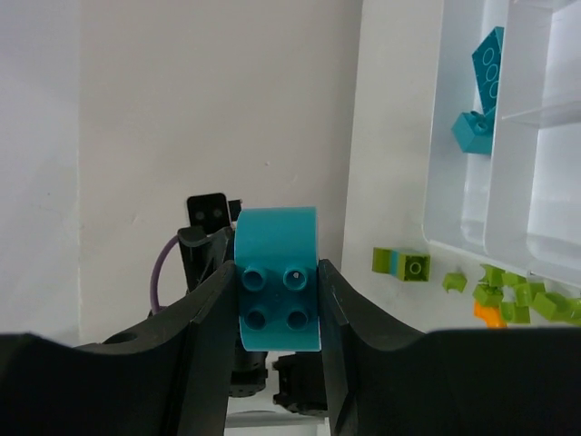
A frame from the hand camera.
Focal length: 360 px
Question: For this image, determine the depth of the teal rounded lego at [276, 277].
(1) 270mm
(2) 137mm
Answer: 2

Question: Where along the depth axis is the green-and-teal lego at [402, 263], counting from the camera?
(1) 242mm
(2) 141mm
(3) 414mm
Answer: 3

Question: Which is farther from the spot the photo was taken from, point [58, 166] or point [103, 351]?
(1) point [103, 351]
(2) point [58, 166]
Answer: 2

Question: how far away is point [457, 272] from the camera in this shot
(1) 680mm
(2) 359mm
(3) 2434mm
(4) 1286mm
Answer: 2

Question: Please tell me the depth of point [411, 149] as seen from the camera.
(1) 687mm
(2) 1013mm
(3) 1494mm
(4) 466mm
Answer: 4

